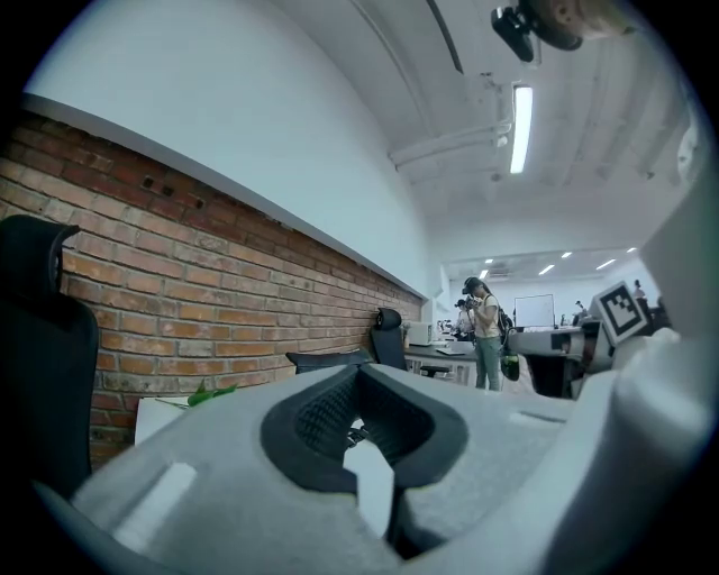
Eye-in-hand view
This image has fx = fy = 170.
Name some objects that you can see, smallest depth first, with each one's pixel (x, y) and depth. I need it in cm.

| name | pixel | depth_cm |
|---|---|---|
| black office chair | [303, 362] | 41.7 |
| black office chair | [387, 340] | 124.7 |
| white microwave | [419, 334] | 176.9 |

